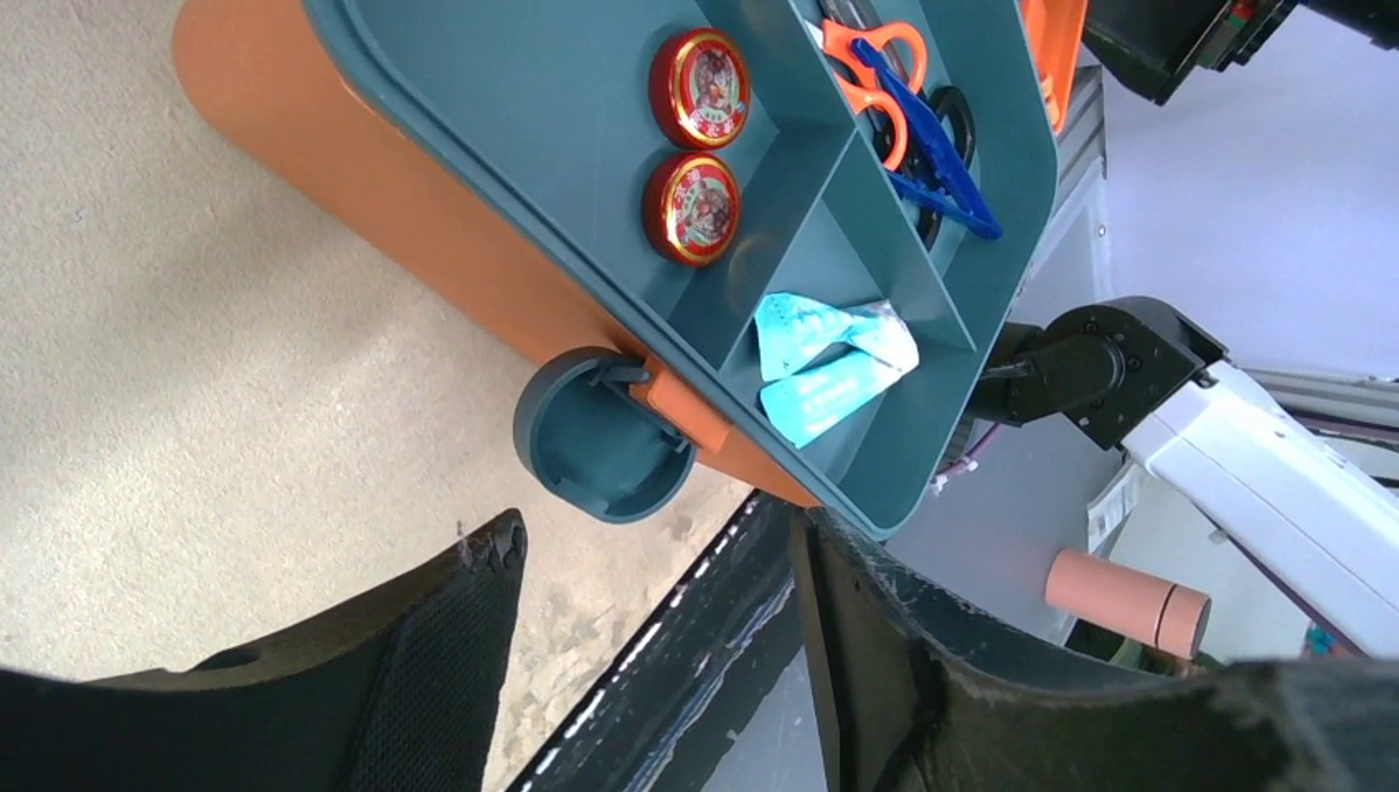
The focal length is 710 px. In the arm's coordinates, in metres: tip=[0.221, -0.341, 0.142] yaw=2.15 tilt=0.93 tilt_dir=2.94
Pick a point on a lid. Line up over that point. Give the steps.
Lid: at (609, 457)
Going straight down, the gripper lands at: (592, 487)
Gap right in the picture ~ 0.005 m
Gap up in the picture ~ 0.006 m
Picture right, in the arm's axes = (cos(yaw), sin(yaw)) = (cos(2.15), sin(2.15)) = (-0.547, 0.837)
Picture up, in the arm's axes = (-sin(yaw), cos(yaw)) = (-0.837, -0.547)
Move = gap right * picture right + gap up * picture up = 0.005 * (-0.547, 0.837) + 0.006 * (-0.837, -0.547) = (-0.008, 0.001) m
Goal = tip + move = (0.221, -0.341) + (-0.008, 0.001) = (0.213, -0.340) m
Length of the move = sqrt((-0.008)**2 + 0.001**2) = 0.008 m
Lined up already (within 0.02 m)? 0.008 < 0.02, so yes
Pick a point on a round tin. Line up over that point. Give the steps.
Round tin: at (697, 66)
Going straight down, the gripper lands at: (592, 487)
Gap right in the picture ~ 0.022 m
Gap up in the picture ~ 0.094 m
Picture right, in the arm's axes = (cos(yaw), sin(yaw)) = (cos(2.15), sin(2.15)) = (-0.547, 0.837)
Picture up, in the arm's axes = (-sin(yaw), cos(yaw)) = (-0.837, -0.547)
Move = gap right * picture right + gap up * picture up = 0.022 * (-0.547, 0.837) + 0.094 * (-0.837, -0.547) = (-0.091, -0.033) m
Goal = tip + move = (0.221, -0.341) + (-0.091, -0.033) = (0.130, -0.374) m
Length of the move = sqrt((-0.091)**2 + (-0.033)**2) = 0.097 m
Lined up already (within 0.02 m)? 0.097 >= 0.02, so no
